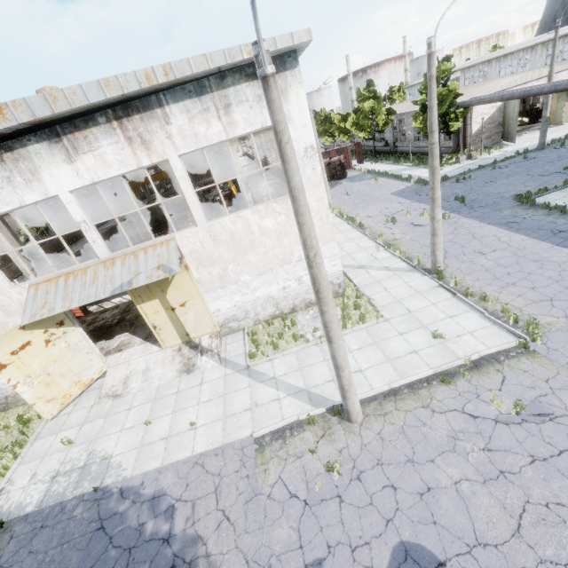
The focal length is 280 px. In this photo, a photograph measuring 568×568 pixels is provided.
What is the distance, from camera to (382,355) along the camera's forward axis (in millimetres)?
10133

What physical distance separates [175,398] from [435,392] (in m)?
9.29

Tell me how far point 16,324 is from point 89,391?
415 cm

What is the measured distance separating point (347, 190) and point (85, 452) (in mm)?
30432

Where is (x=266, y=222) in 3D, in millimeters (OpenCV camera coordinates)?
(-719, -2562, 11797)

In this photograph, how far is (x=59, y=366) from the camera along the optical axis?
11.8 meters

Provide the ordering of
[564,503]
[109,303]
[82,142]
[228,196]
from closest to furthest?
[564,503] < [82,142] < [109,303] < [228,196]

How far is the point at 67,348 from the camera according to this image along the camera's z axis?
476 inches

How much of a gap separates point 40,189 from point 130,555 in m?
11.5

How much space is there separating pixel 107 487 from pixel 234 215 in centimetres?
1002

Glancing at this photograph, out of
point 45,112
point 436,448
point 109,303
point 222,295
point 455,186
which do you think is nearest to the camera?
point 436,448

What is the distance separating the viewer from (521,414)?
724 cm

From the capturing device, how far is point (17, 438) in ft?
38.5

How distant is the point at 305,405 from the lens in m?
9.25

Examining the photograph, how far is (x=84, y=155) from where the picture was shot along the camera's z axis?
9758 millimetres

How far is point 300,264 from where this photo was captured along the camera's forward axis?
12883mm

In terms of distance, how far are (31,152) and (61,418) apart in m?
10.5

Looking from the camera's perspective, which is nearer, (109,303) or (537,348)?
(537,348)

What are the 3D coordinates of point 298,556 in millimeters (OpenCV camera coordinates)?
(313, 5829, 6066)

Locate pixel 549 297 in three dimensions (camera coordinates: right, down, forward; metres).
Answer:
(9.59, 0.50, 10.25)

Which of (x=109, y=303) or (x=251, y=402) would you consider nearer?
(x=251, y=402)

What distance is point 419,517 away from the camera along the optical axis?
6.06 m
